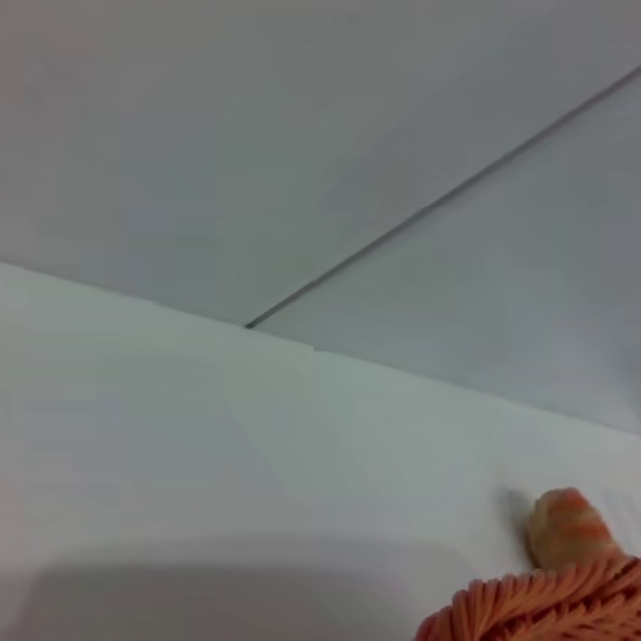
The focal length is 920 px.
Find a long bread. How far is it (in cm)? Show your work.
Location: (567, 525)
Edges: (526, 536), (602, 518)
Span in the image = sqrt((602 - 526)^2 + (536 - 518)^2) = 78 px
Physical span ≈ 4.3 cm
Distance from the camera = focal length * physical span / span in the image = 920 * 4.3 / 78 = 50.7 cm
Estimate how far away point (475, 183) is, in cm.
38.0
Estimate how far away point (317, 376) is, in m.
0.454
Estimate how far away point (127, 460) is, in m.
0.319
